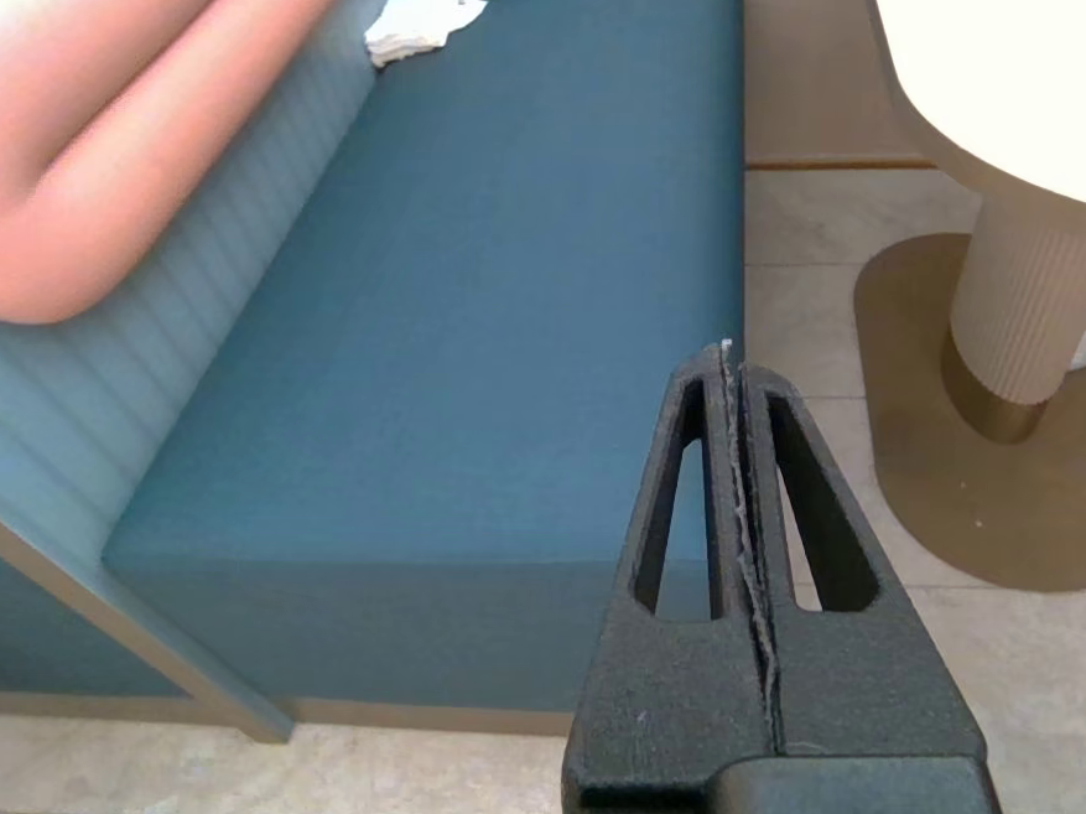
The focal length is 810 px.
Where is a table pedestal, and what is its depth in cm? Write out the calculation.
Pixel: (1016, 472)
Endpoints: (974, 235), (1037, 588)
Apparent size = sqrt((1037 - 974)**2 + (588 - 235)**2) = 359 px
True size ~ 46.0 cm
Depth = focal length * true size / apparent size = 810 * 46.0 / 359 = 103.8 cm
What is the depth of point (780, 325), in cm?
132.6
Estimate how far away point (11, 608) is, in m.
0.695
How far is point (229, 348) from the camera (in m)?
0.743
